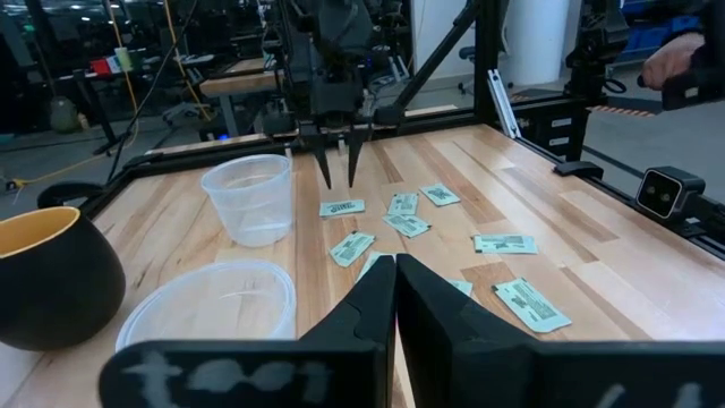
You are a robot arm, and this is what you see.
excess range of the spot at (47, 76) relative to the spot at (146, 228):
3.139 m.
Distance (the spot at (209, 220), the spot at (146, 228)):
0.090 m.
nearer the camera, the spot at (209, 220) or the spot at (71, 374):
The spot at (71, 374).
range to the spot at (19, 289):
0.280 m.
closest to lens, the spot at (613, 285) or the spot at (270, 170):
The spot at (613, 285).
